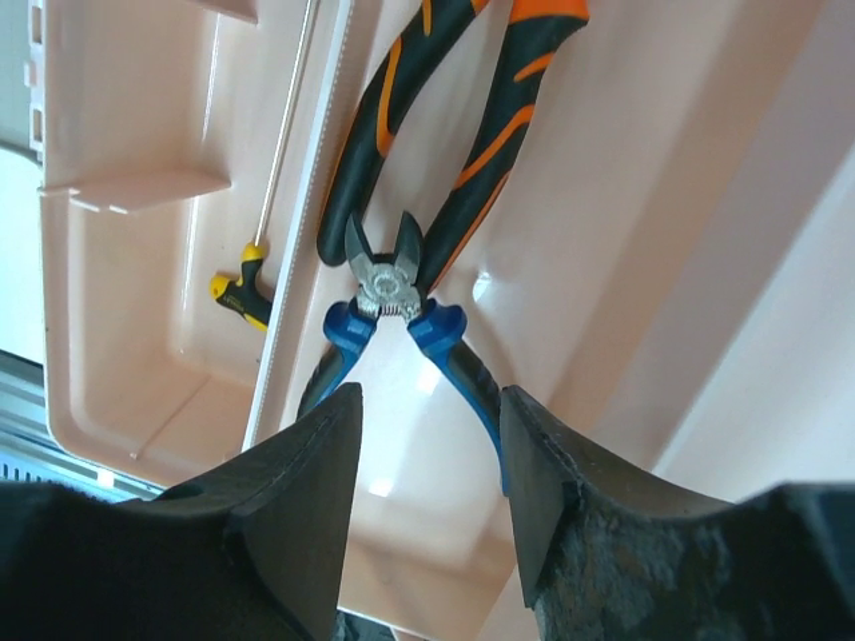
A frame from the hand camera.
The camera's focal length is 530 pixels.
What side-to-side motion aligns the claw with the blue handles near (448,341)?
Answer: Right 0.007 m
depth from camera for the blue handles near (448,341)
(A) 0.383 m
(B) 0.198 m
Answer: B
